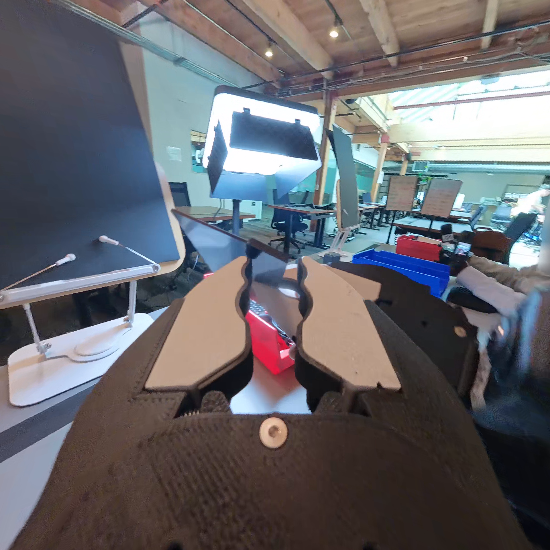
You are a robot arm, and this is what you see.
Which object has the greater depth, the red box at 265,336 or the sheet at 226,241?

red box

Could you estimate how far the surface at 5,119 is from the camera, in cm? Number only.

31.5

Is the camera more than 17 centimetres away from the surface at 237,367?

nope

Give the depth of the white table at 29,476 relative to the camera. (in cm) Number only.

25.2

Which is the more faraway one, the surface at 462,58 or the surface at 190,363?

surface at 462,58

